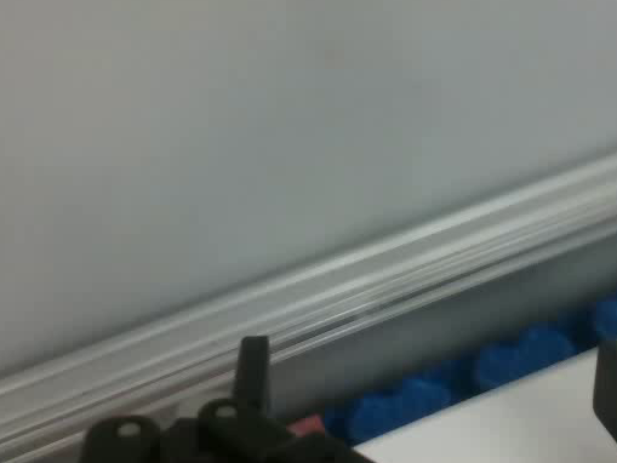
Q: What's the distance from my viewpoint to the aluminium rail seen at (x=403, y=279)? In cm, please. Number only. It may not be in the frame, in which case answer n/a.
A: 64.5
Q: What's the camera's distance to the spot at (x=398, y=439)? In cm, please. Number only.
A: 53.5
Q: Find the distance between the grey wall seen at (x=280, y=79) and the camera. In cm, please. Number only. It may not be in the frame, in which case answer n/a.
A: 53.6
